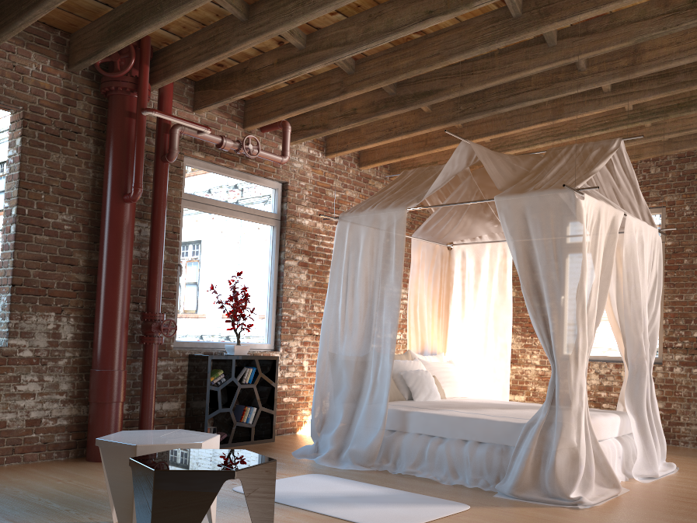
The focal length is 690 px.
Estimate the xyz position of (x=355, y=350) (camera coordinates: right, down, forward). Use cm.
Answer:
(6, 75, 569)

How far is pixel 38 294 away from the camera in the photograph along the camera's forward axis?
5441 mm

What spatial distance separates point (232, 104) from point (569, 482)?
187 inches

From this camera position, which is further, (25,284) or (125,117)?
(125,117)

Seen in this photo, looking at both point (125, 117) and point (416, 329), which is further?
point (416, 329)

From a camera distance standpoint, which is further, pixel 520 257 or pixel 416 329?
pixel 416 329

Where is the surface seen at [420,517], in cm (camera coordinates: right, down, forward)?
(42, 148, 385)

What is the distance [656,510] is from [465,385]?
3037mm

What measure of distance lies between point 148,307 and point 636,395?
4185 millimetres

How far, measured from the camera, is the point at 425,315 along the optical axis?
22.8ft

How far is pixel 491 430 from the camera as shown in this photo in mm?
4843

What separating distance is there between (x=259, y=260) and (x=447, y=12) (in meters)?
3.39

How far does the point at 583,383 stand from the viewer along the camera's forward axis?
4.55 metres

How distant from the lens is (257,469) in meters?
2.83

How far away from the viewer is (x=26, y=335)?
5.36 metres

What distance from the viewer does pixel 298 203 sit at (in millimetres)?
7549

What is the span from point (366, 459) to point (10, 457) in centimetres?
266

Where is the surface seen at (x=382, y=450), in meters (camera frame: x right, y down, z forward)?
(0.28, 1.51, 5.38)

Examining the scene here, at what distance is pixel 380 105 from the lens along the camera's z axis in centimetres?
663

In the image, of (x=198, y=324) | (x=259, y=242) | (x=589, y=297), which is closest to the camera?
(x=589, y=297)

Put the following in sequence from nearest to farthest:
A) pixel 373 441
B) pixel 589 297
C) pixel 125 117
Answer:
pixel 589 297 < pixel 373 441 < pixel 125 117

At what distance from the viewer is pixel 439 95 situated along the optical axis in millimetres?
6168

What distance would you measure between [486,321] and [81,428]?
12.7 feet
